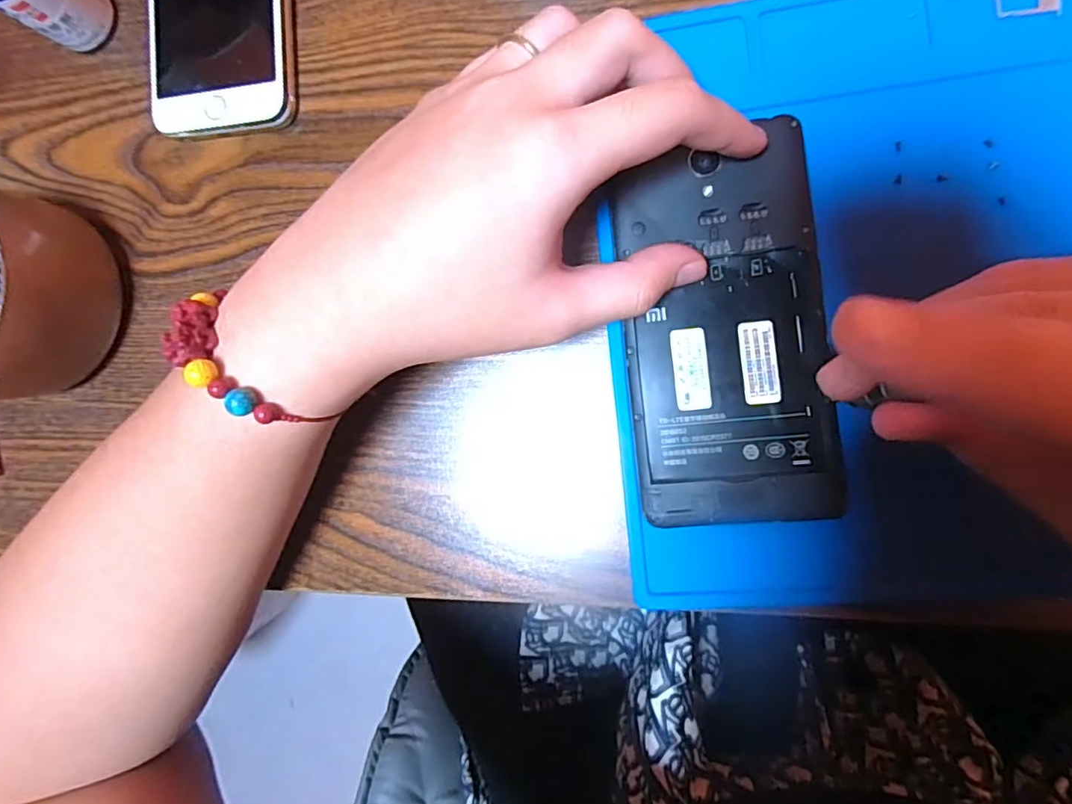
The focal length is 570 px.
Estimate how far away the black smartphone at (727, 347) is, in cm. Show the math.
Edges: (701, 152), (747, 523)
Actual size across the view ≈ 14.0 cm
Size in the image = sqrt((747 - 701)^2 + (523 - 152)^2) = 374 px
Depth = focal length * actual size / size in the image = 570 * 14.0 / 374 = 21.3 cm
